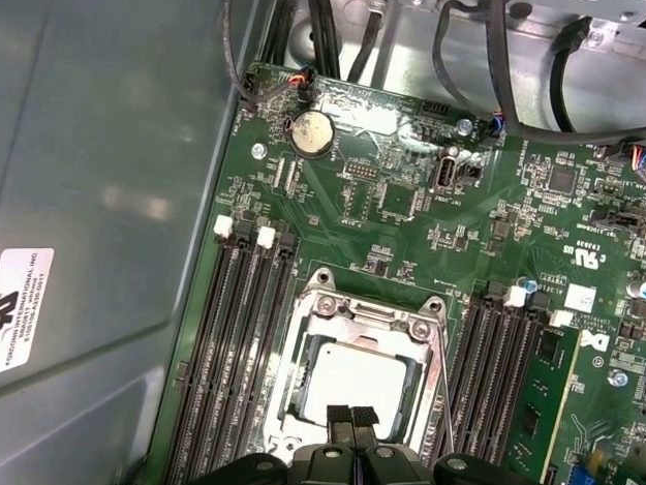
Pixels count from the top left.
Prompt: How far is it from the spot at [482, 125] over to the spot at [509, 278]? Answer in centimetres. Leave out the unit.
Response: 7.5

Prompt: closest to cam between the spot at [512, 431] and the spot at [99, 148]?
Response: spot at [99, 148]

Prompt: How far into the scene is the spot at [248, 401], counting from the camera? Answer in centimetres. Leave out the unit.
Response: 19.7

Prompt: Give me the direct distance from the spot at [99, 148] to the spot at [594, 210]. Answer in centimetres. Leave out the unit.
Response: 21.0

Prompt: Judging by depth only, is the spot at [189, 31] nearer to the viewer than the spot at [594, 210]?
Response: Yes.

